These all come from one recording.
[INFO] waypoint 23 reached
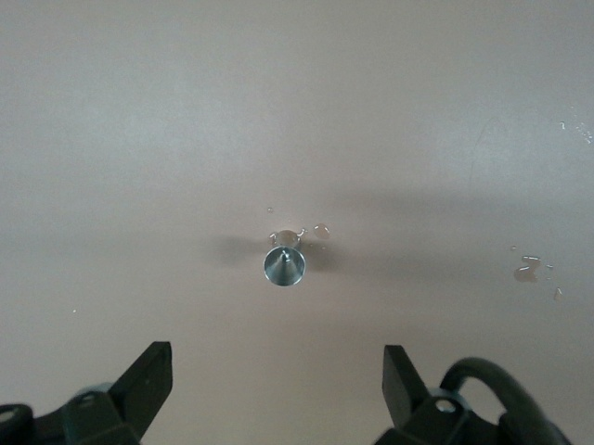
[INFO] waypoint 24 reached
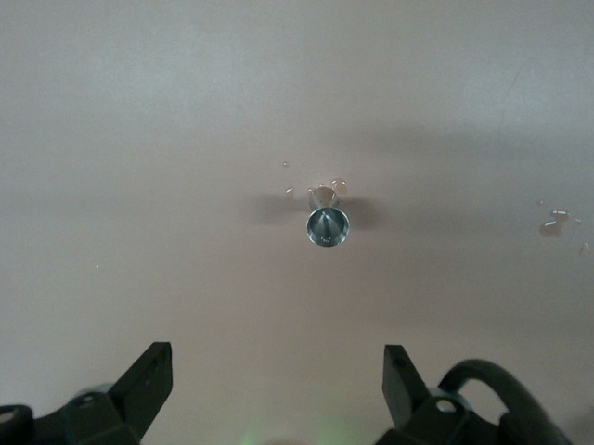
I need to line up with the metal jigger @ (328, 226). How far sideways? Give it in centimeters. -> right by 4.2
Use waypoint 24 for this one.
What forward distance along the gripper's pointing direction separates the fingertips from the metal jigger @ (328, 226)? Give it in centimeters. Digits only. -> 25.3
